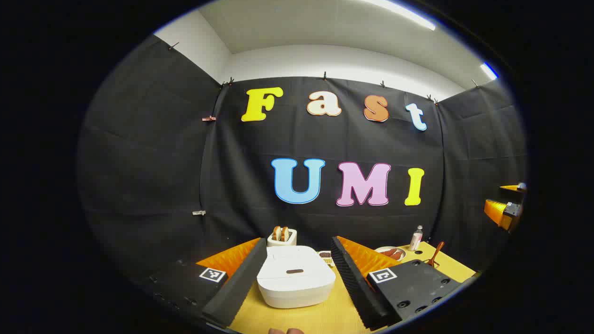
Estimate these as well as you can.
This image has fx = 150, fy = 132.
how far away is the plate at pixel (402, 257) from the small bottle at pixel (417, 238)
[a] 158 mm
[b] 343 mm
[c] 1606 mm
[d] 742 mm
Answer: [a] 158 mm
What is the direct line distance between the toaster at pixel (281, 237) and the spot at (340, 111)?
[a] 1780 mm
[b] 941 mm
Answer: [b] 941 mm
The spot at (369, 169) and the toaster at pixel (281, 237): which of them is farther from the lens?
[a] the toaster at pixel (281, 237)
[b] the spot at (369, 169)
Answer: [b] the spot at (369, 169)
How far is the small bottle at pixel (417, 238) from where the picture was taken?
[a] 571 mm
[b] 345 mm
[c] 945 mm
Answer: [a] 571 mm
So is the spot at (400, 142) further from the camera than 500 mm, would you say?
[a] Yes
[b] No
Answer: [a] Yes
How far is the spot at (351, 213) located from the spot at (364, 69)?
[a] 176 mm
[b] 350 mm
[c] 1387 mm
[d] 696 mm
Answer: [c] 1387 mm
